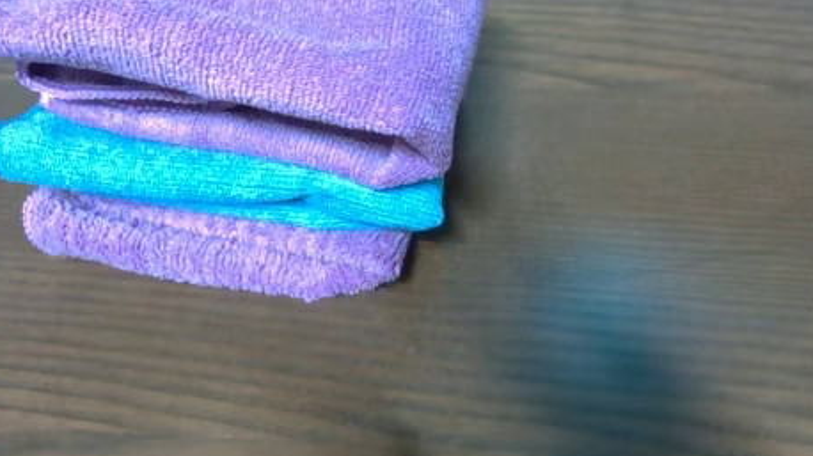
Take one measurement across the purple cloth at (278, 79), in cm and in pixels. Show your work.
Actual size ≈ 14.2 cm
Endpoints: (22, 79), (465, 79)
Size in the image = 465 - 22 = 443 px
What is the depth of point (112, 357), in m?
0.214
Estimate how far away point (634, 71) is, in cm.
28.7
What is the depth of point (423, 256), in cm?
23.3
